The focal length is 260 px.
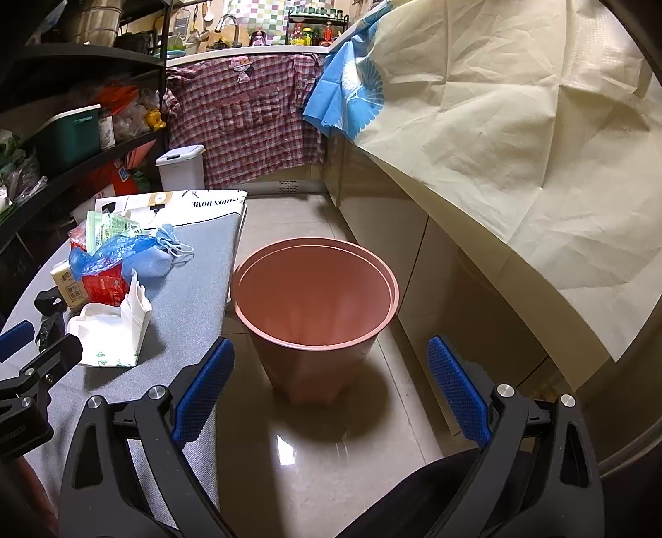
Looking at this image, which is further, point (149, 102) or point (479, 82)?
point (149, 102)

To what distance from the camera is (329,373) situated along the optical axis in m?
0.339

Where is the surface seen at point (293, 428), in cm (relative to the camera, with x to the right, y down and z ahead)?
(-7.5, 31.6, 43.8)

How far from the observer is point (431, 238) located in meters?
0.407

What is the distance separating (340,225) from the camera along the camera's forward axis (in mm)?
1111

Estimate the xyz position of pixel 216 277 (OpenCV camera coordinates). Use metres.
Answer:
(-0.143, 0.007, 0.296)

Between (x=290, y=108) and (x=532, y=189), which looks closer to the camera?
(x=532, y=189)

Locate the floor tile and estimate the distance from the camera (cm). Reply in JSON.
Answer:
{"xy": [286, 449], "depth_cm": 40.1}

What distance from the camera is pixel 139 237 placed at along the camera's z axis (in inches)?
9.85

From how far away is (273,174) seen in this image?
127.1 centimetres

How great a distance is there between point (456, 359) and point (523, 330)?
8.60 inches

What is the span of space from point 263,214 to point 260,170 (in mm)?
249

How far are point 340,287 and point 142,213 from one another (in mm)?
469

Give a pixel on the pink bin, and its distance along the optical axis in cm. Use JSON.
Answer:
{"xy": [315, 315], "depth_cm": 55.3}

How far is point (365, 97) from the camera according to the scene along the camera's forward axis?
0.488m

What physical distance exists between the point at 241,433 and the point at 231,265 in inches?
13.81

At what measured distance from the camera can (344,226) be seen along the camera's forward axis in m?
1.113

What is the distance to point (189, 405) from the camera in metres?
0.064

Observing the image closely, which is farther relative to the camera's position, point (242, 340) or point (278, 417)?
point (242, 340)
